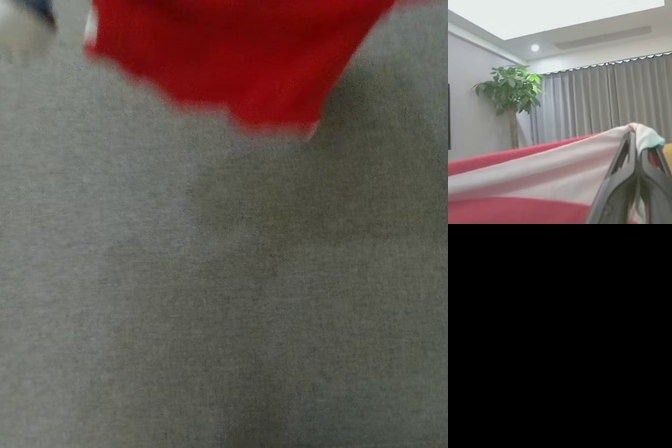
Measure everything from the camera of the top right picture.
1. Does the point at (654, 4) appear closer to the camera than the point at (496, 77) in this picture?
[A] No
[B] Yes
[B]
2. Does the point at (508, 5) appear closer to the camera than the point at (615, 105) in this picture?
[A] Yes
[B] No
[A]
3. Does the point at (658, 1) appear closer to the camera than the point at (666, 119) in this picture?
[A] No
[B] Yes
[B]
